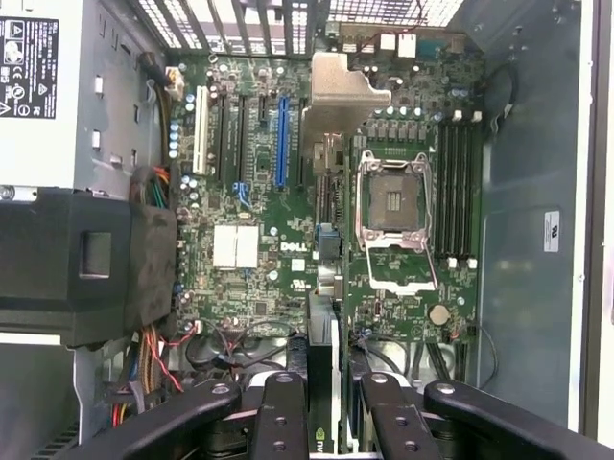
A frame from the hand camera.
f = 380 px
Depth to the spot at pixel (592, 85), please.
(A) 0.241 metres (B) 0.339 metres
(A) 0.241 metres
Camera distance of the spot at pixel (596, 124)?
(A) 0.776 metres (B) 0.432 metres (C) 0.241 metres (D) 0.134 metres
(C) 0.241 metres
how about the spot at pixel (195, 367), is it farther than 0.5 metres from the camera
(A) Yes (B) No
(B) No
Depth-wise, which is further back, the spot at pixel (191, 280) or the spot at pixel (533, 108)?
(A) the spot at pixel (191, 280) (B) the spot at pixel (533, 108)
(A) the spot at pixel (191, 280)
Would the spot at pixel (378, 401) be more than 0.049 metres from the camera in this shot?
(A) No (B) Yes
(B) Yes
